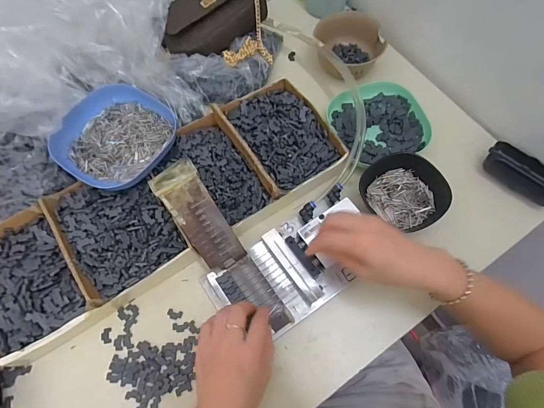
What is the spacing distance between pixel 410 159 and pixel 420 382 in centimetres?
37.7

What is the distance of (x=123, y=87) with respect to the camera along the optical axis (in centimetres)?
49.4

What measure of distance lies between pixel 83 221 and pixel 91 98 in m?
0.172

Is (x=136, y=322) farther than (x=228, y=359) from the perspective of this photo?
Yes

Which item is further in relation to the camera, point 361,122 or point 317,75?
point 317,75

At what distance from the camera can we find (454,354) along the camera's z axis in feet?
2.037

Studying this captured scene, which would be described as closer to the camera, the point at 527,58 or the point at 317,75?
the point at 527,58

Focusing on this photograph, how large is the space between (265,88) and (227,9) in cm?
13.6

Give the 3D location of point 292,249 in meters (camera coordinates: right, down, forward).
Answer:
(0.027, 0.059, 0.422)

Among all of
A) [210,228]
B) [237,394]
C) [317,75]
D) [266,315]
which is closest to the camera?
[237,394]

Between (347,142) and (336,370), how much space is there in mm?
316

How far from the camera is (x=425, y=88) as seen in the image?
0.541m

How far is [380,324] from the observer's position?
1.290ft

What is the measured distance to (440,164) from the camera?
0.519 meters

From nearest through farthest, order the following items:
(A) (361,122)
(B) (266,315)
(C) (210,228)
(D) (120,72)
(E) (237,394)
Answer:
(E) (237,394), (B) (266,315), (C) (210,228), (A) (361,122), (D) (120,72)

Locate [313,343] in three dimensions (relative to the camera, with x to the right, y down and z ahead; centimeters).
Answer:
(5.2, 17.3, 40.1)

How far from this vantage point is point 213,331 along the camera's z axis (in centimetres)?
34.0

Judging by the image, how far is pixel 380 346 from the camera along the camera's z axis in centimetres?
38.7

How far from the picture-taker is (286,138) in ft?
1.600

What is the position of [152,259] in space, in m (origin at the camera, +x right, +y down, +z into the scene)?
(-0.147, 0.071, 0.423)

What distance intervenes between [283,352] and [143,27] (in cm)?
46.8

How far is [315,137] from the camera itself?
49.0 cm

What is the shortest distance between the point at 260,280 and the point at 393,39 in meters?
0.478
